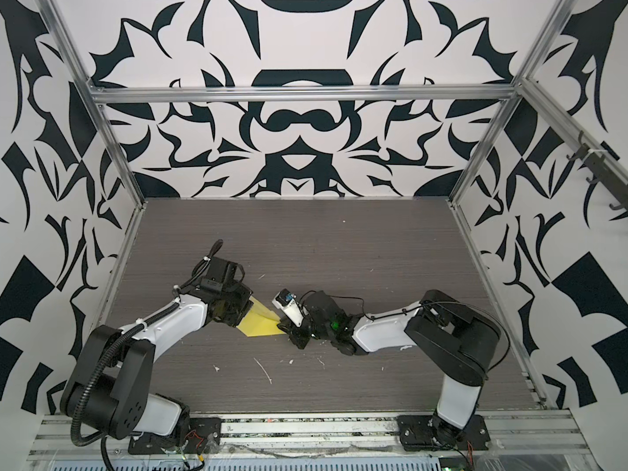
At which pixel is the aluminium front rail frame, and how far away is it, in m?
(552, 435), 0.776 m
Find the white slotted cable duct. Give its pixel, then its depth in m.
(384, 469), 0.717 m
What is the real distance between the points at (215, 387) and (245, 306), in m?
0.214
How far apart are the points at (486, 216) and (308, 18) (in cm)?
82.1
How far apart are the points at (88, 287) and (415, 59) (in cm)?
112.9
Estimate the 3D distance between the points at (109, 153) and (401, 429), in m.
1.146
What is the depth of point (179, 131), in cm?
107.3
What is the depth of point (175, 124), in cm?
105.1
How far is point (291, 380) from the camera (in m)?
0.839
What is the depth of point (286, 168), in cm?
118.2
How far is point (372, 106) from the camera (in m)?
1.012
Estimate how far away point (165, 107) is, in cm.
100.7
